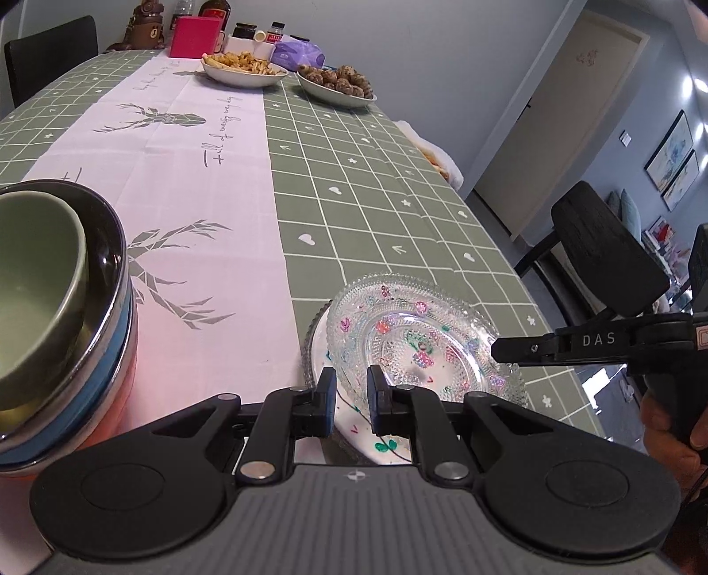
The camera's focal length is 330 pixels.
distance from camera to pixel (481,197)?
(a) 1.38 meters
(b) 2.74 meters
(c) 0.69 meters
b

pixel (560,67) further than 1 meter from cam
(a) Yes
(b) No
a

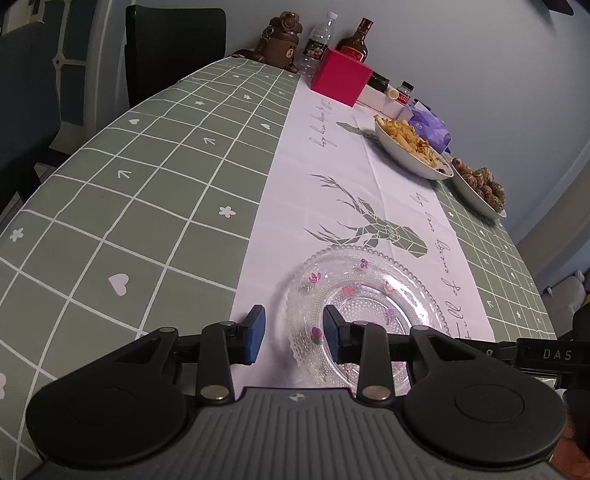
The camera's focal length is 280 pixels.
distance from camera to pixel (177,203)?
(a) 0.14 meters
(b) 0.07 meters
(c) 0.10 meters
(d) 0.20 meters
d

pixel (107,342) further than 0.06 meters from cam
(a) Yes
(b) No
a

